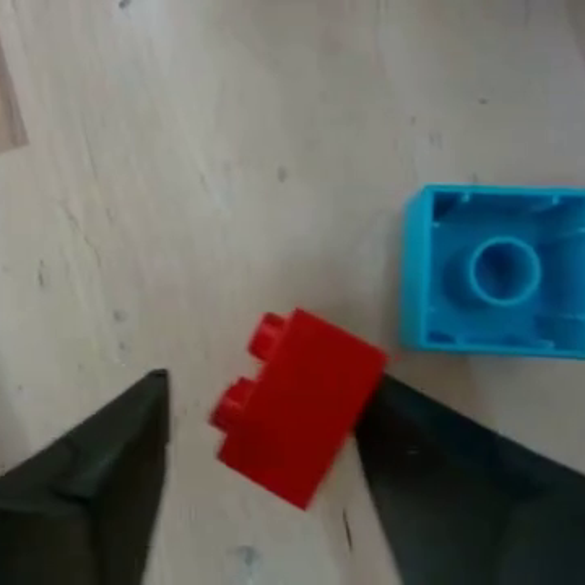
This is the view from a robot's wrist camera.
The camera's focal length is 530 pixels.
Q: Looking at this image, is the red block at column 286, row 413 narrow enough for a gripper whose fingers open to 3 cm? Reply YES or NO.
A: YES
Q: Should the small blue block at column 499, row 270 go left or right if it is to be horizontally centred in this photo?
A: left
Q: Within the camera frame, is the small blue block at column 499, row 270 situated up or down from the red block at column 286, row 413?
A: up
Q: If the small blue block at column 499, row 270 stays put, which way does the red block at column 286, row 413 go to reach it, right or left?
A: right
